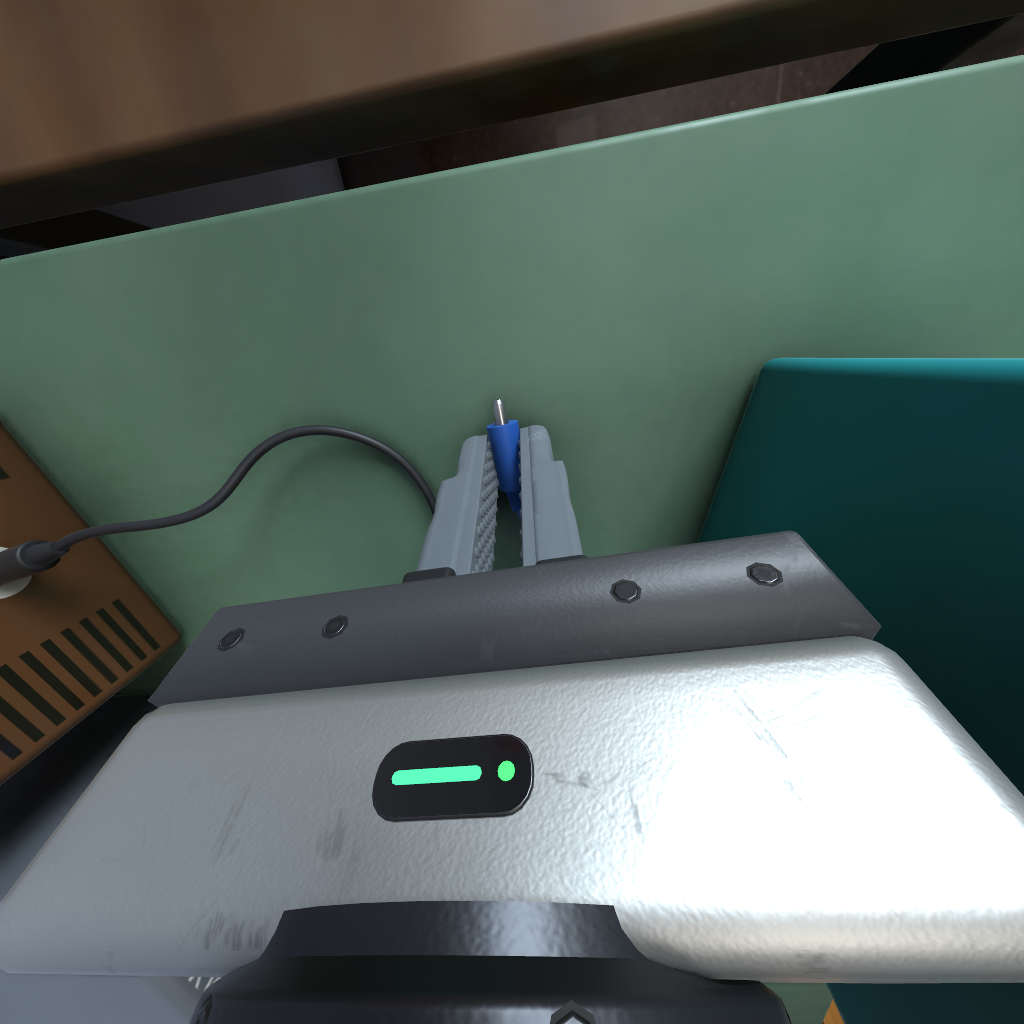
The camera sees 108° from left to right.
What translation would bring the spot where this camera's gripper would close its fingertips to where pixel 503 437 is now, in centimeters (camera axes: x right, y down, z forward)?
(-0.2, -0.4, -1.2)

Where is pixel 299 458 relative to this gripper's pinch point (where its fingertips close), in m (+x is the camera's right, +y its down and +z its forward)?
(-0.092, 0.001, 0.012)

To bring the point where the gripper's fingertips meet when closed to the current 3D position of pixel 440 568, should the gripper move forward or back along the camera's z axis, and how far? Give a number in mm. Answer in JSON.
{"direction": "back", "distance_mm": 65}

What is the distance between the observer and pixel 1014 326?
0.421 feet

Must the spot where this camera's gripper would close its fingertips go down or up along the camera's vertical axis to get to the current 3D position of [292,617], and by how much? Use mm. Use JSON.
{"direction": "down", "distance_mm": 44}

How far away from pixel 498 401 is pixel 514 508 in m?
0.043

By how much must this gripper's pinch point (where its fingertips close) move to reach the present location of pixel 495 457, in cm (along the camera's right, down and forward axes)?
(-0.5, 0.3, -0.7)

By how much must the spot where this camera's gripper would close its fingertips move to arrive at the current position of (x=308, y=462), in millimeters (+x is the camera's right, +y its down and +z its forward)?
(-88, 2, 13)

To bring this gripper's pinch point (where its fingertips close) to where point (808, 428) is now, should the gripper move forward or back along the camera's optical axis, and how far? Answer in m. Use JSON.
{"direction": "back", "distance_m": 0.043}

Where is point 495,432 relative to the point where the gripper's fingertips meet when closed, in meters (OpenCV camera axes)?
(-0.005, -0.006, -0.012)

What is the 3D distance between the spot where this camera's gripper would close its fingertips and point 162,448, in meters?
0.155

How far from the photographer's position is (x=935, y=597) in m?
0.070

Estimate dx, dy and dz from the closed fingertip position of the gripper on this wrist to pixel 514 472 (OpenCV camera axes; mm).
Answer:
(2, 9, -7)

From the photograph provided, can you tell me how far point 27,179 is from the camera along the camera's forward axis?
13.2 cm

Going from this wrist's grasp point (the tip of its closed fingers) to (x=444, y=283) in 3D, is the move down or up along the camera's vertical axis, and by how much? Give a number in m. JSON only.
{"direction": "up", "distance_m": 0.058}

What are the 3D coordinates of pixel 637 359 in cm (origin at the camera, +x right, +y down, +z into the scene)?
(4.7, -5.7, 14.0)

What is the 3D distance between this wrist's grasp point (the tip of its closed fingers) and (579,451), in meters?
0.030

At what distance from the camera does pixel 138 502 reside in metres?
0.177
